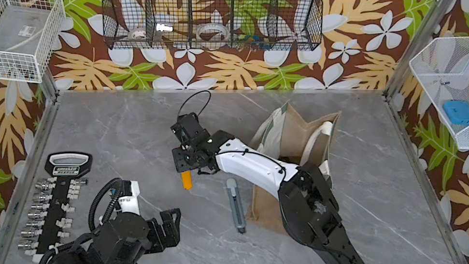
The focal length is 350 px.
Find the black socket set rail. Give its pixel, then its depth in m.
(48, 215), 0.930 m
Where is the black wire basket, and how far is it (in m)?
(239, 10), 0.982 m
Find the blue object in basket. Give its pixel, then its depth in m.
(459, 112), 0.824 m
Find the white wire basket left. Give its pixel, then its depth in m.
(9, 32), 0.861 m
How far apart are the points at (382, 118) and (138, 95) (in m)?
0.821
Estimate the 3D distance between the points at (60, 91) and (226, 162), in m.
0.786
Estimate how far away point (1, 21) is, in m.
0.892
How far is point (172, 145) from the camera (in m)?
1.094
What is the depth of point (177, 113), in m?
1.170
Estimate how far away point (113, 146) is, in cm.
109.0
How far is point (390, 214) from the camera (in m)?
0.954
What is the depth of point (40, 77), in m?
0.811
